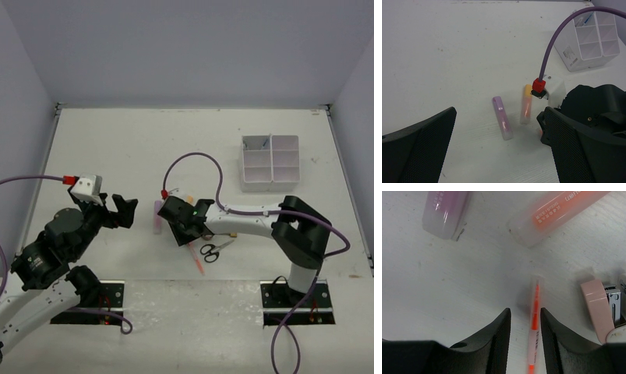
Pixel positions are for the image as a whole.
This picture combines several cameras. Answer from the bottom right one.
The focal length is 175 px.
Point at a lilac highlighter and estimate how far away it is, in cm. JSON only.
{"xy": [448, 204], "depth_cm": 12.2}
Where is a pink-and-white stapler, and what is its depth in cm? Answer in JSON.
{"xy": [607, 311], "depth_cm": 13.6}
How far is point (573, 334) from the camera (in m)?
0.090
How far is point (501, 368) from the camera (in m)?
0.088
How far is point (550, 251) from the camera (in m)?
0.141
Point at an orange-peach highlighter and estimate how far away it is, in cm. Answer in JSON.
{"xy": [568, 204], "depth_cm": 11.3}
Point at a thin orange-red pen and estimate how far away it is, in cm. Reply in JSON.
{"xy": [534, 328], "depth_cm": 16.8}
